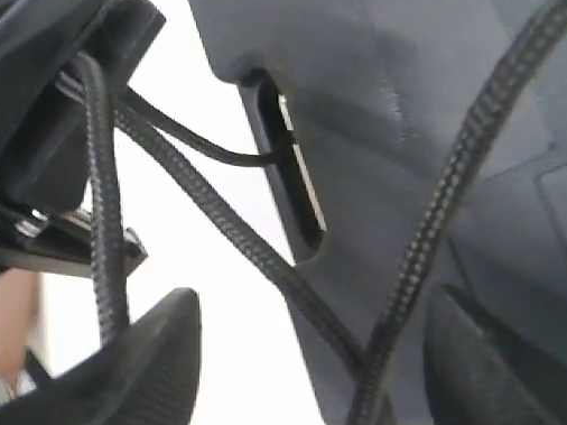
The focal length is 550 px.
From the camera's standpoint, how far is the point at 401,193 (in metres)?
0.220

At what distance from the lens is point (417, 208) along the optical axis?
0.706ft

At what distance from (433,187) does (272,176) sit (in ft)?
0.376

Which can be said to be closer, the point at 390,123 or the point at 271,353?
the point at 390,123

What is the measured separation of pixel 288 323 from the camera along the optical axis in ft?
1.156

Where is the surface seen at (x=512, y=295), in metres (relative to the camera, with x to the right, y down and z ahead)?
(0.079, 0.029, 0.191)

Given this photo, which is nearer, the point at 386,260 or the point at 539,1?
the point at 539,1

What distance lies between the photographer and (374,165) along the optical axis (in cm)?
22.8

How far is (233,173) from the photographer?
0.379 m

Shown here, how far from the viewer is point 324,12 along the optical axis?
241 mm

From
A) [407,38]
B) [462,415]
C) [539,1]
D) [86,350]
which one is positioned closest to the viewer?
[462,415]

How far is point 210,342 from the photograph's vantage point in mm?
412

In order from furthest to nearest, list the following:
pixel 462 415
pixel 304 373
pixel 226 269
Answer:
pixel 226 269, pixel 304 373, pixel 462 415

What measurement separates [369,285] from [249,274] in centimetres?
15.2

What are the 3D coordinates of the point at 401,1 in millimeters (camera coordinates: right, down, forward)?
(46, -82, 213)

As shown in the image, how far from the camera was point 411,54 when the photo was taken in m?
0.212

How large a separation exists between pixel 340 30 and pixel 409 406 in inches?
6.28

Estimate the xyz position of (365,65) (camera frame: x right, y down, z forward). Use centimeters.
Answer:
(3.4, -6.1, 22.8)

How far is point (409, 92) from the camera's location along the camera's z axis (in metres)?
0.214

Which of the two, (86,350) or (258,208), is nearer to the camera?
(258,208)

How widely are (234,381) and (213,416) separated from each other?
0.134 feet

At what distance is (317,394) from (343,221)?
3.53 inches

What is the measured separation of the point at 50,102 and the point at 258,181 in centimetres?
18.8
